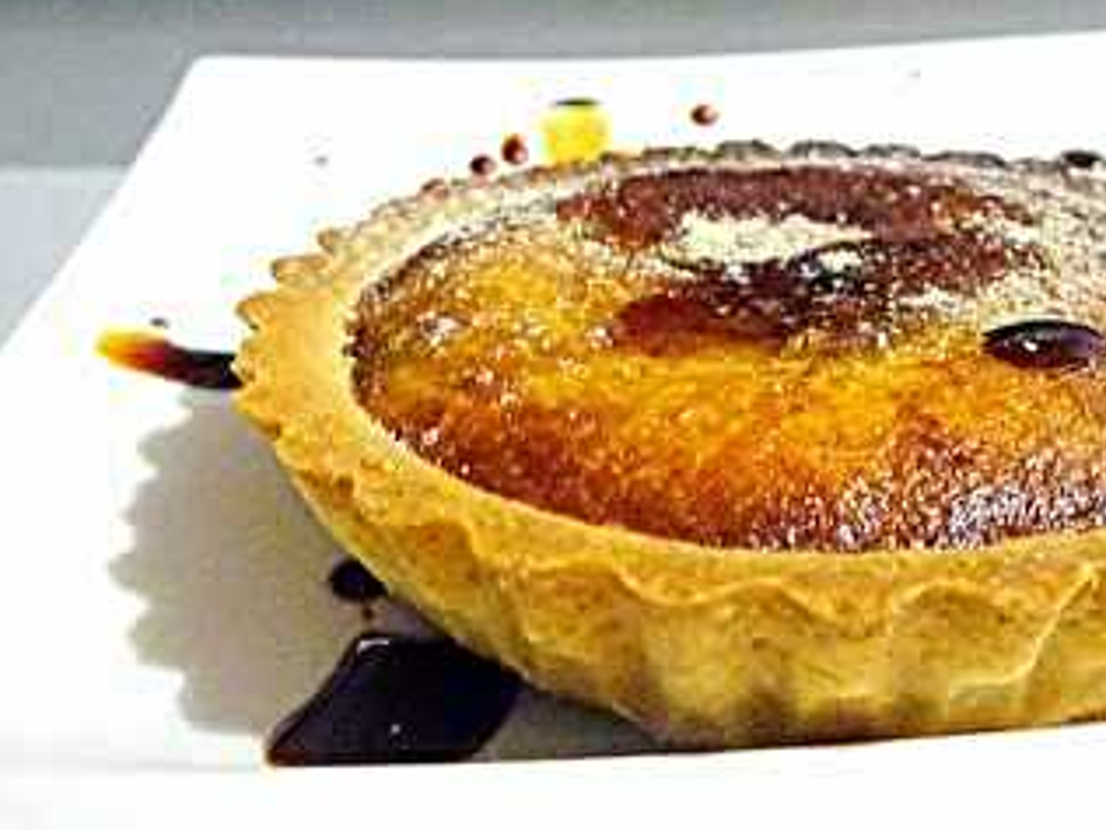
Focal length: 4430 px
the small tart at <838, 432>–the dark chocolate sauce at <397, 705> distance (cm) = 4
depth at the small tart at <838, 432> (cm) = 35
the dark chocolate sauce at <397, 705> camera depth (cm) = 35
